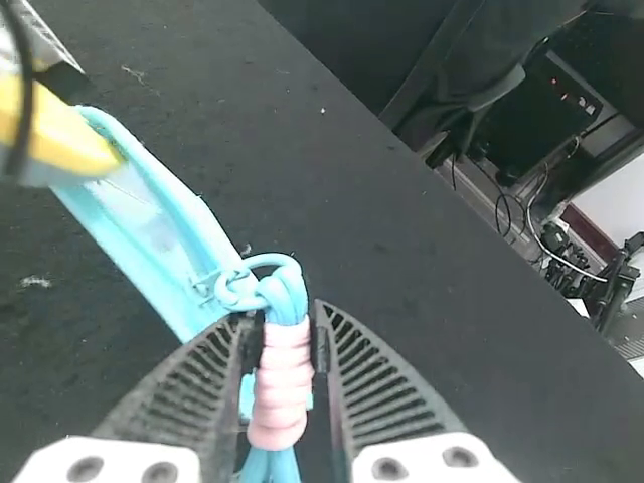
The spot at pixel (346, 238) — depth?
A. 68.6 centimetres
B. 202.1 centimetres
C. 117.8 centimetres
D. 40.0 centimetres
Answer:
D
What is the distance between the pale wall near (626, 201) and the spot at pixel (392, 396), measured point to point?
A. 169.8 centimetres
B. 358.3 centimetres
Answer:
A
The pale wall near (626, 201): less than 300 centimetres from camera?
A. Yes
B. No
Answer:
A
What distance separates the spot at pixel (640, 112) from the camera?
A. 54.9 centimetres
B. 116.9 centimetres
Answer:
B
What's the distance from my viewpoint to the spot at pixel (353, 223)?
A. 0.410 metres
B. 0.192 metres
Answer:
A
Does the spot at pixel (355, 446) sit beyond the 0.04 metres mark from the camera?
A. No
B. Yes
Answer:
B
